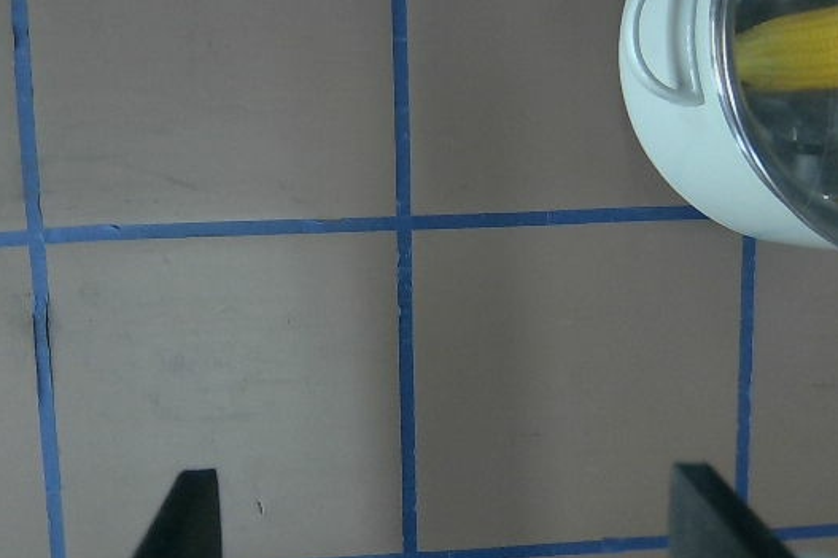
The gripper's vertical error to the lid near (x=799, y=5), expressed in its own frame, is 158 mm up.
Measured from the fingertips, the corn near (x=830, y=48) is 376 mm away.
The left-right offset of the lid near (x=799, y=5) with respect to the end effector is 247 mm to the right.
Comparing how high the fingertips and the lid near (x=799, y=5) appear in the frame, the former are lower.
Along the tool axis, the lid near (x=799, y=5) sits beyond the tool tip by 313 mm.
